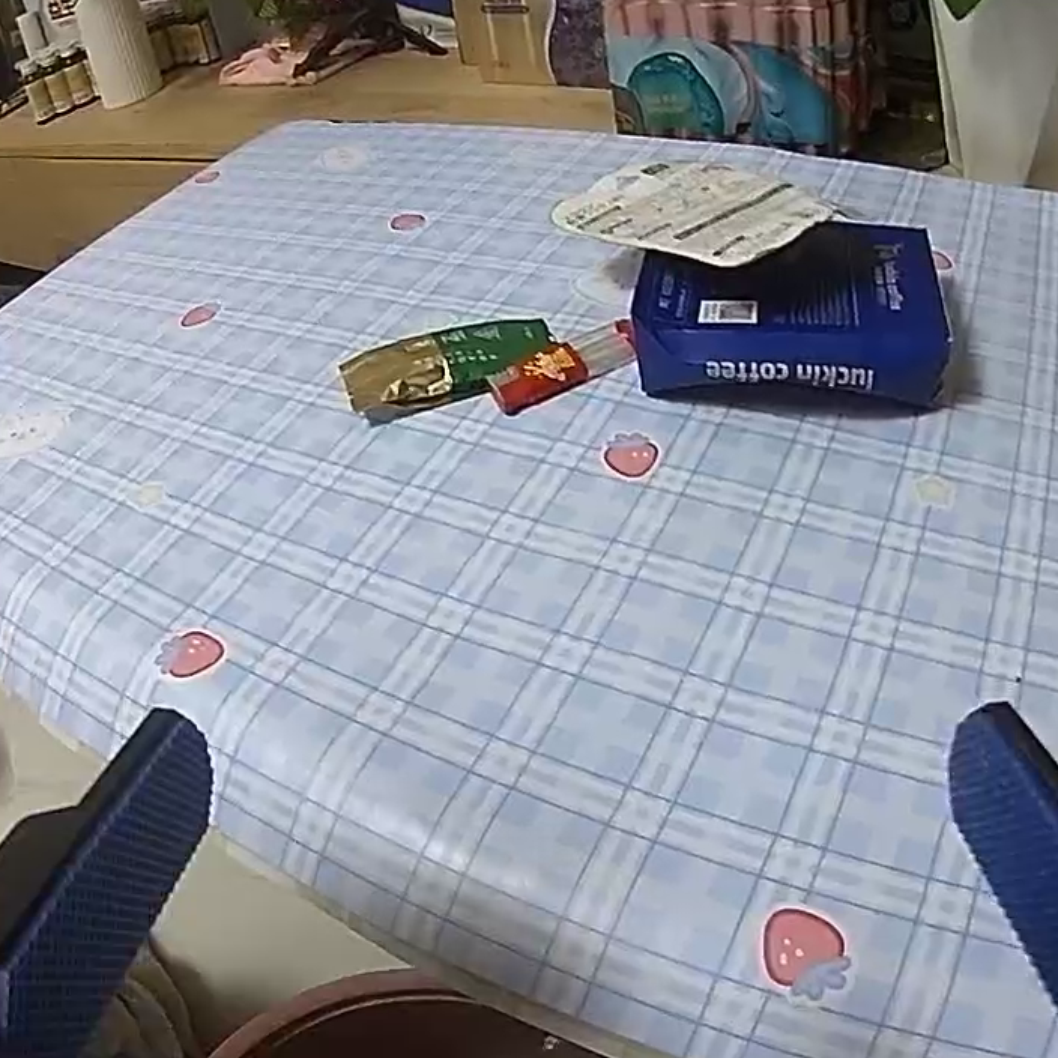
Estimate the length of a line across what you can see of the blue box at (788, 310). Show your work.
True span ≈ 15.0 cm
Endpoints: (633, 303), (947, 318)
Span in the image = √((947 − 633)² + (318 − 303)²) = 314 px
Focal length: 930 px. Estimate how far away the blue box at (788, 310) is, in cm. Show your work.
Depth = focal length × true span ÷ span in the image = 930 × 15.0 ÷ 314 = 44.4 cm
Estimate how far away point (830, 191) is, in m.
0.61
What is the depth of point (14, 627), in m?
0.38
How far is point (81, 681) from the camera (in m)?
0.35
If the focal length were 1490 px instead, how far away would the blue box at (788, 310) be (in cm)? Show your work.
Depth = focal length × true span ÷ span in the image = 1490 × 15.0 ÷ 314 = 71.2 cm
